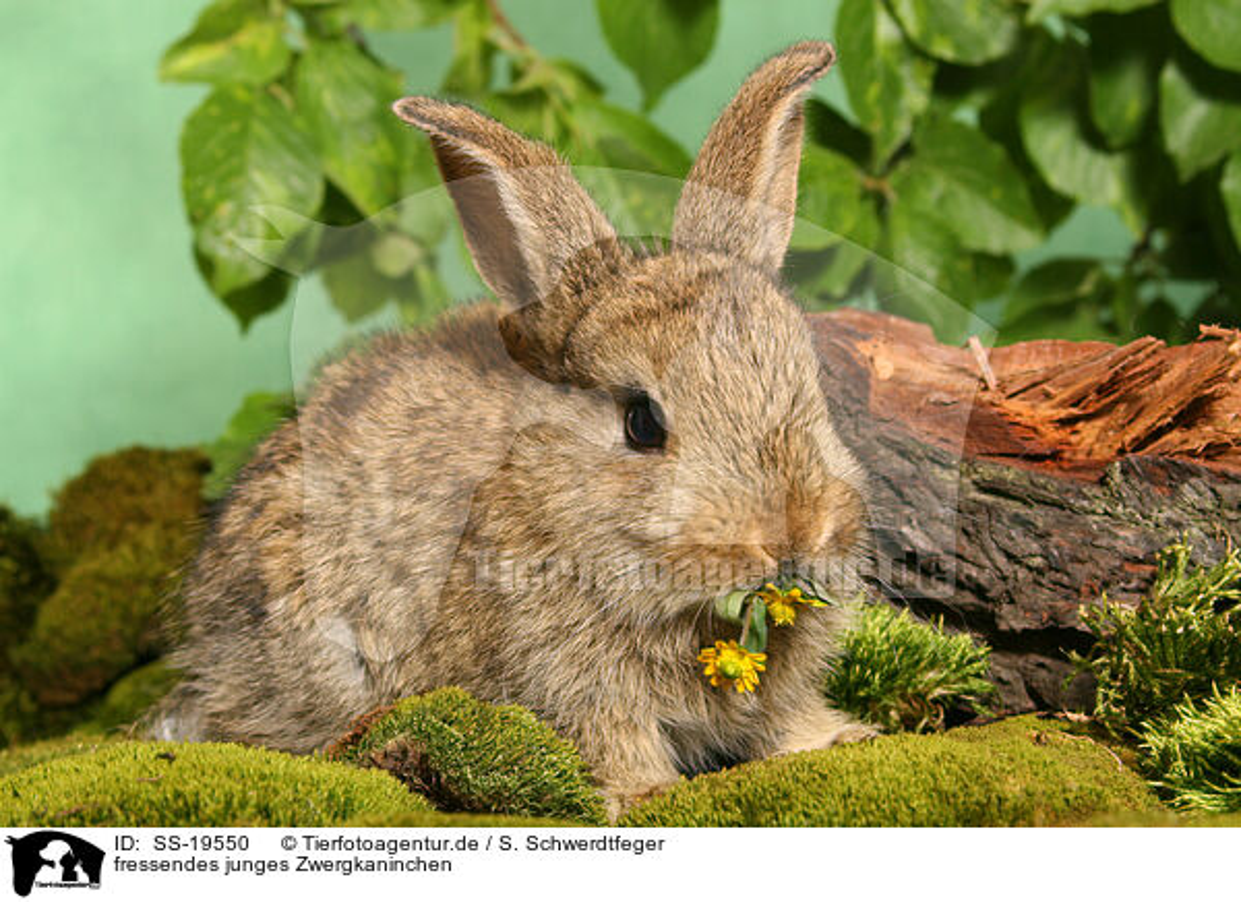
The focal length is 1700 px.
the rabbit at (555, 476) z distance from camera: 42.7cm.
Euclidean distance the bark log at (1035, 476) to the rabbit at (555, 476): 12.7cm.
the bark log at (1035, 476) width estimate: 9.5cm.
